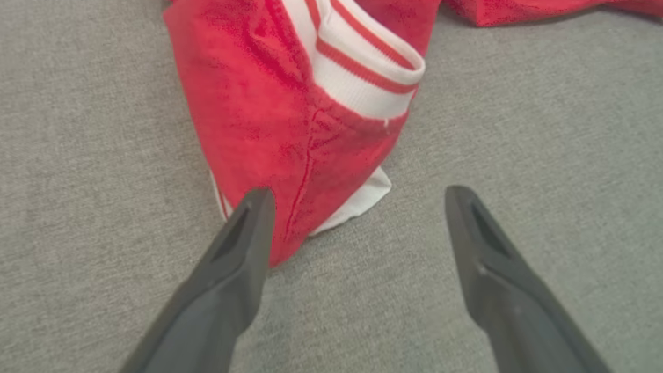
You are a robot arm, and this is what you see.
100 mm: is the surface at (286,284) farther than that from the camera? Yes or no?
yes
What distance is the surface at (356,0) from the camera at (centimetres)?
roughly 15.3 cm
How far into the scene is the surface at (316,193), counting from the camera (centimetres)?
roughly 14.1 cm
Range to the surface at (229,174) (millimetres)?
roughly 142 mm
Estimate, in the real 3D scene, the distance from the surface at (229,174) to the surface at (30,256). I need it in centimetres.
roughly 7.3 cm
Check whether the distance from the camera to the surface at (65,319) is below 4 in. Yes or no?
no
